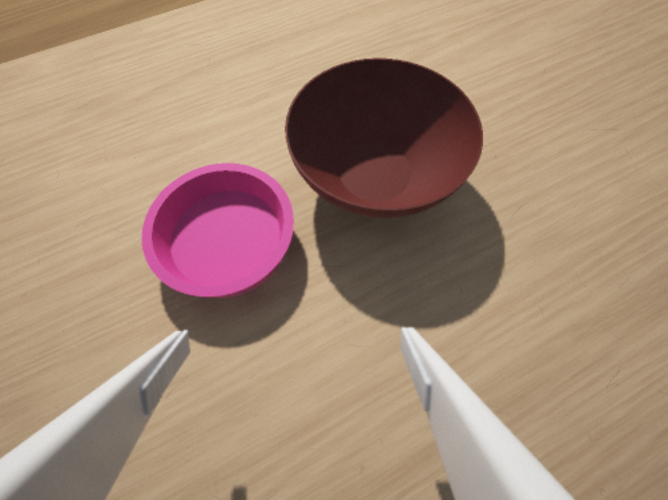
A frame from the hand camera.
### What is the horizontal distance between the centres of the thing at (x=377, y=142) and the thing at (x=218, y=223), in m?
0.083

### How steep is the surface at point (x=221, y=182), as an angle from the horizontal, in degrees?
75

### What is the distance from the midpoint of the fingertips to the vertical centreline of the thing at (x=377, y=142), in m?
0.100

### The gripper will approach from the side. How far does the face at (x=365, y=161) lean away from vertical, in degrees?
90

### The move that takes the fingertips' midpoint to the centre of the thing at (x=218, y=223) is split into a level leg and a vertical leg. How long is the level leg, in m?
0.067

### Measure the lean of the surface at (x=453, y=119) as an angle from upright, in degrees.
26

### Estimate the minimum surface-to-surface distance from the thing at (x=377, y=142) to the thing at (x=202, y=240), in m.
0.012

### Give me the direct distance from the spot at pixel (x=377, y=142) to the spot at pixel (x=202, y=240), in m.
0.104

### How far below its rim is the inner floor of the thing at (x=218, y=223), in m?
0.012

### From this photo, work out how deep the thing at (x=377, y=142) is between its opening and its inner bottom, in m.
0.033

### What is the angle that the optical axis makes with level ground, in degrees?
65

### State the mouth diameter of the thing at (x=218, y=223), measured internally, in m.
0.058

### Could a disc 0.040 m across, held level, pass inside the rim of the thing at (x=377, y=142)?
Yes

